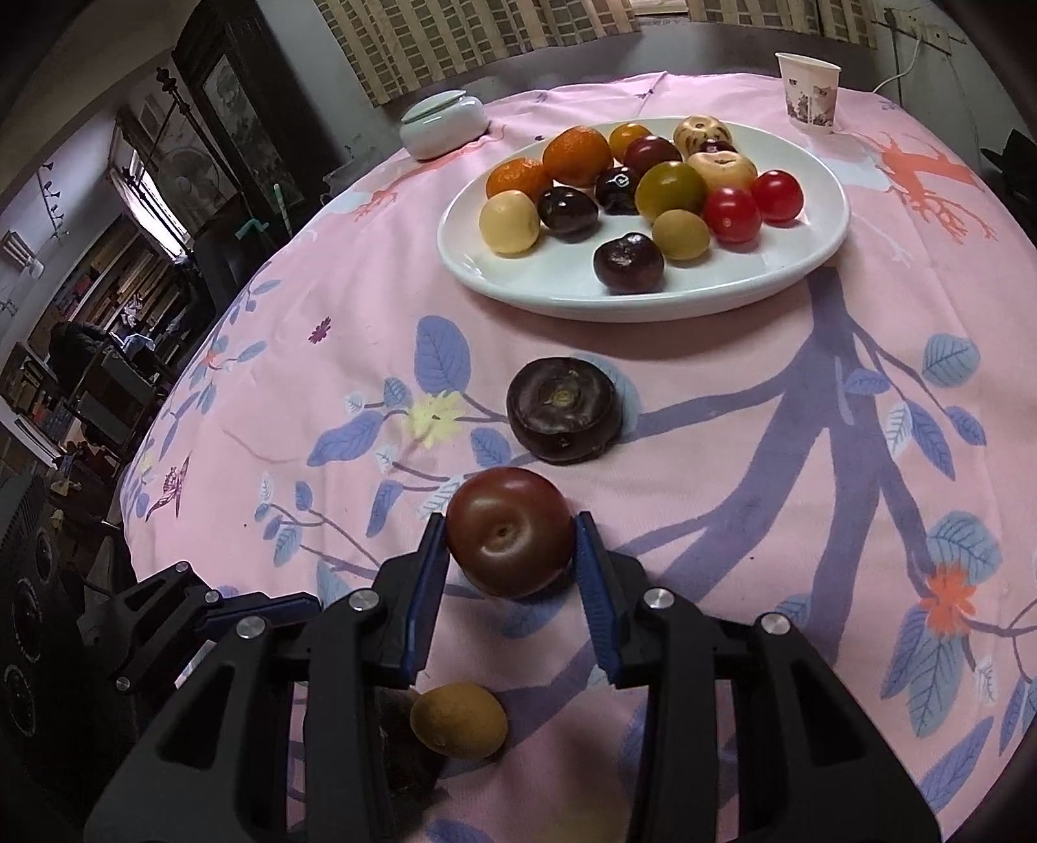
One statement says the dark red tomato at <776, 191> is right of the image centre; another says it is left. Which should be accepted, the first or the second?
the first
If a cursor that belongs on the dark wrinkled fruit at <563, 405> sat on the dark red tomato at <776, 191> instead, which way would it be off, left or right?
right
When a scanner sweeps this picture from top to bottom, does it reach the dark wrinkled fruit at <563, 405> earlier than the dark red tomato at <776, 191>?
no
